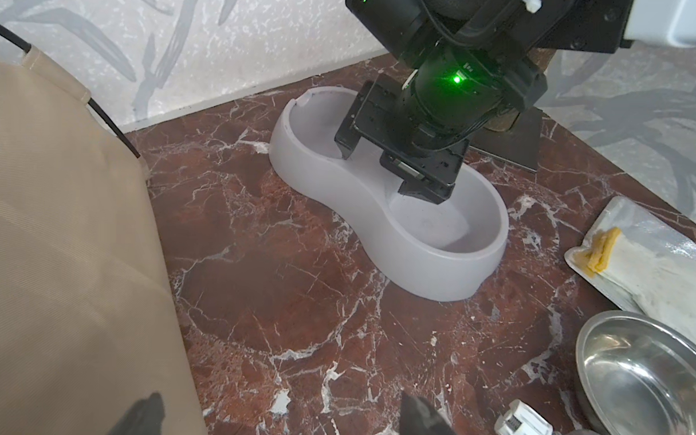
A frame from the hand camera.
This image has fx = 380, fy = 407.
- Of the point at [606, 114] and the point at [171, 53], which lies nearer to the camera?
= point at [171, 53]
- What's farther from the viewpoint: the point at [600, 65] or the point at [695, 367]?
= point at [600, 65]
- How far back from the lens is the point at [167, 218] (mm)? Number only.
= 404
